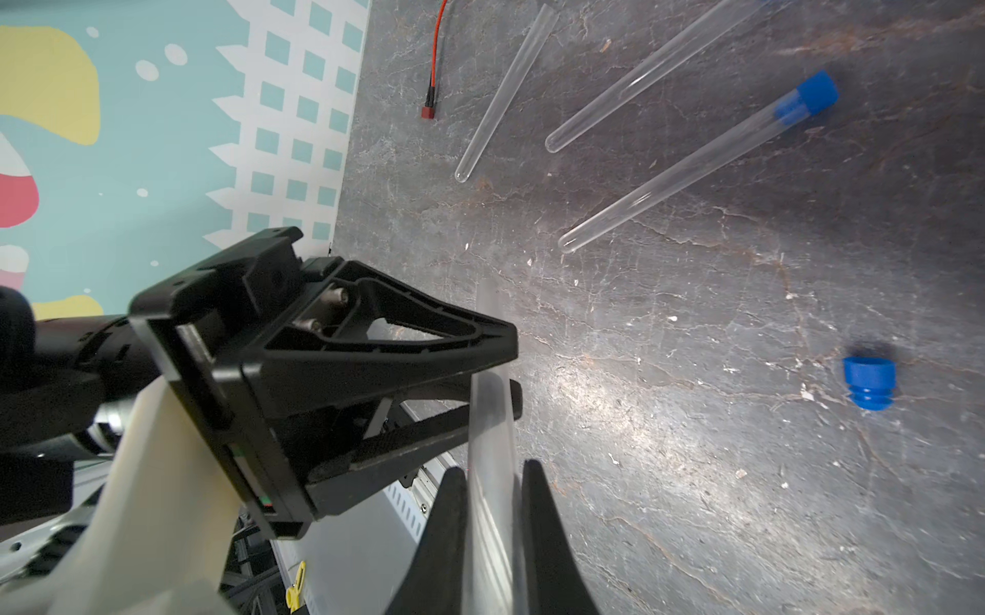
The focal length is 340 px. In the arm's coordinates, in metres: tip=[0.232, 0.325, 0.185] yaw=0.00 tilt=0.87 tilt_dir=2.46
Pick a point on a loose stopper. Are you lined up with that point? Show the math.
Loose stopper: pixel (868, 383)
Going straight down, the gripper lands at: (670, 390)
Offset right in the picture ≈ 0.086 m
Offset up in the picture ≈ 0.018 m
Picture right, in the arm's axes = (cos(yaw), sin(yaw)) = (cos(0.00), sin(0.00)) = (1.000, 0.000)
Picture up, in the arm's axes = (-sin(yaw), cos(yaw)) = (0.000, 1.000)
Move = offset right × picture right + offset up × picture up = 0.086 × (1.000, 0.000) + 0.018 × (0.000, 1.000) = (0.086, 0.018) m
New position = tip + move = (0.232, 0.325) + (0.086, 0.018) = (0.318, 0.343) m
Length of the move = √(0.086² + 0.018²) = 0.088 m
Lined up (within 0.02 m)? 0.088 ≥ 0.02, so no
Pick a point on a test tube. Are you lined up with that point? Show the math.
Test tube: pixel (490, 426)
Going straight down, the gripper lands at: (670, 390)
Offset right in the picture ≈ -0.002 m
Offset up in the picture ≈ 0.016 m, ignoring height (the point only appears below the landing spot because of the viewpoint)
Picture right, in the arm's axes = (cos(yaw), sin(yaw)) = (cos(0.00), sin(0.00)) = (1.000, 0.000)
Picture up, in the arm's axes = (-sin(yaw), cos(yaw)) = (0.000, 1.000)
Move = offset right × picture right + offset up × picture up = -0.002 × (1.000, 0.000) + 0.016 × (0.000, 1.000) = (-0.002, 0.016) m
New position = tip + move = (0.232, 0.325) + (-0.002, 0.016) = (0.230, 0.341) m
Length of the move = √((-0.002)² + 0.016²) = 0.016 m
Lined up (within 0.02 m)? 0.016 < 0.02, so yes
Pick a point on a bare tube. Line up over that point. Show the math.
Bare tube: pixel (507, 90)
Going straight down, the gripper lands at: (670, 390)
Offset right in the picture ≈ -0.131 m
Offset up in the picture ≈ 0.236 m
Picture right, in the arm's axes = (cos(yaw), sin(yaw)) = (cos(0.00), sin(0.00)) = (1.000, 0.000)
Picture up, in the arm's axes = (-sin(yaw), cos(yaw)) = (0.000, 1.000)
Move = offset right × picture right + offset up × picture up = -0.131 × (1.000, 0.000) + 0.236 × (0.000, 1.000) = (-0.131, 0.236) m
New position = tip + move = (0.232, 0.325) + (-0.131, 0.236) = (0.101, 0.561) m
Length of the move = √((-0.131)² + 0.236²) = 0.270 m
Lined up before the move (within 0.02 m)? 0.270 ≥ 0.02, so no
